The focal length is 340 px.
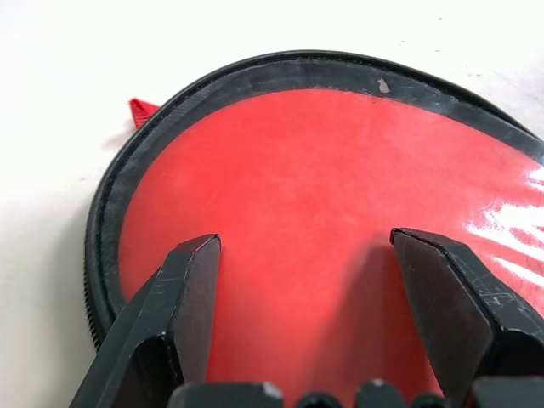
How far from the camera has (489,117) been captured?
0.506 ft

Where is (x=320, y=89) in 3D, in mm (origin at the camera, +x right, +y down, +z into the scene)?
(23, -54, 155)

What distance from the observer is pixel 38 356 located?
3.92 inches

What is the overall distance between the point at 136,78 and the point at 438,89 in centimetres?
15.3

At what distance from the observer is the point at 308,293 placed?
0.10 metres

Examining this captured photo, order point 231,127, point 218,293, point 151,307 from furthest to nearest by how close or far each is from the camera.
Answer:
point 231,127, point 218,293, point 151,307

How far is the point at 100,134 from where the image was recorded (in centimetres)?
15.2

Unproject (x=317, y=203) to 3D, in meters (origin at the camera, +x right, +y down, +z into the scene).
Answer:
(0.017, -0.001, 0.122)

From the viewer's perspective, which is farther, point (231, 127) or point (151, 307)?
point (231, 127)

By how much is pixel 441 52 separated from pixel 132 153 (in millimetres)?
197

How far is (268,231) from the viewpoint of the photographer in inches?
4.50

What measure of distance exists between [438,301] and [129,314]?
0.07m

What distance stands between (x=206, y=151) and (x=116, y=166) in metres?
0.03

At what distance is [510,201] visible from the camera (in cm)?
12.8

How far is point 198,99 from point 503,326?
0.404ft

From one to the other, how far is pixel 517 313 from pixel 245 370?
0.208ft

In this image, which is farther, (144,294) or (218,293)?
(218,293)

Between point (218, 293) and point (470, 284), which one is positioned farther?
point (218, 293)

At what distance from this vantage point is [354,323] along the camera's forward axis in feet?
0.33

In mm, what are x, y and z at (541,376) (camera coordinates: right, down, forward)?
(47, 30, 57)

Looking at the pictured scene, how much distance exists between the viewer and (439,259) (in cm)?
7.7

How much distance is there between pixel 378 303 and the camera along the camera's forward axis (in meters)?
0.10

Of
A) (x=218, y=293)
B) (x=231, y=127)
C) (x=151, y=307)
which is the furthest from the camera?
(x=231, y=127)
